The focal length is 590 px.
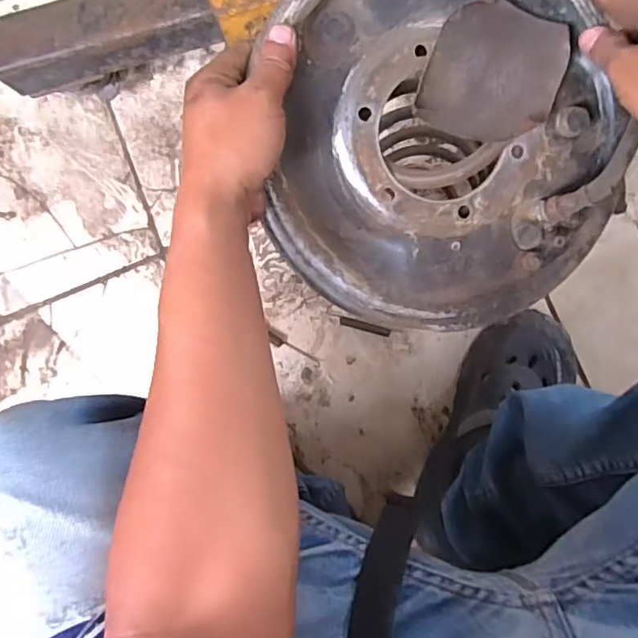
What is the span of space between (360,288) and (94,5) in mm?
415

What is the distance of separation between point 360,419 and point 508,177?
1.231ft

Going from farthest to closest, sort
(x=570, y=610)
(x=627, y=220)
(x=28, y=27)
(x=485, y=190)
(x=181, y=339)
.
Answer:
(x=627, y=220)
(x=28, y=27)
(x=485, y=190)
(x=570, y=610)
(x=181, y=339)

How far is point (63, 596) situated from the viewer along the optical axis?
0.287 meters

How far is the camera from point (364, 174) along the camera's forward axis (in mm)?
392

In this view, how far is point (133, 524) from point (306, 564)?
4.51 inches

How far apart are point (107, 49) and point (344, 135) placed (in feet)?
1.068

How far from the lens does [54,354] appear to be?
2.385 ft

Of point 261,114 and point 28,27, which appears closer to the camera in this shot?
point 261,114

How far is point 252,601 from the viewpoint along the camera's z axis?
27.2 centimetres

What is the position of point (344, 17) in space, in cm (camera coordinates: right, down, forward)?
(1.7, -20.5, 37.6)

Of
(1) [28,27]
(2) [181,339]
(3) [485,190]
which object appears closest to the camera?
(2) [181,339]

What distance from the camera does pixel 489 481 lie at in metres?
0.529

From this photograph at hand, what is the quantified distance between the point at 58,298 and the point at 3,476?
0.495 metres

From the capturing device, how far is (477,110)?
39.0 cm

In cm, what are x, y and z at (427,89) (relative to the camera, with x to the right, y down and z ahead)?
(7.3, -15.5, 38.1)

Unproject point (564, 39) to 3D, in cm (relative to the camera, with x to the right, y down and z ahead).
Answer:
(16.5, -18.9, 37.7)

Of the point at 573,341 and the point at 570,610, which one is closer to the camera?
the point at 570,610

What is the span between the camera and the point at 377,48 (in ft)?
1.222

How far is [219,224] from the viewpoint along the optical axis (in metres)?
0.312

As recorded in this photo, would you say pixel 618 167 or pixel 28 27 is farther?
pixel 28 27

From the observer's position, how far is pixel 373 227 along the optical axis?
0.408 metres

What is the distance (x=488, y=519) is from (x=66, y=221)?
577mm
